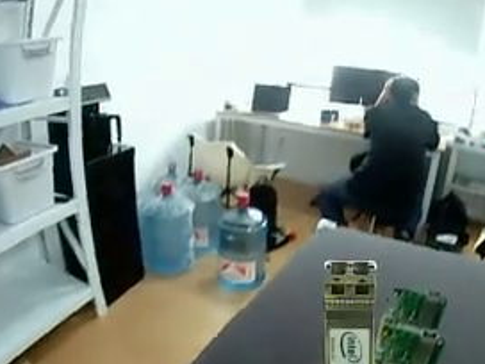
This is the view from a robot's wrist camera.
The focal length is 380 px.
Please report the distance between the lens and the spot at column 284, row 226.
Around 265 cm.
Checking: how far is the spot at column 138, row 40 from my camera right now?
Around 222 cm.
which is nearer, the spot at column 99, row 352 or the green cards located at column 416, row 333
The green cards located at column 416, row 333.
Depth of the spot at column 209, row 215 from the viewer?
Around 220 cm.
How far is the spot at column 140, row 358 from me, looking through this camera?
Around 142 cm.
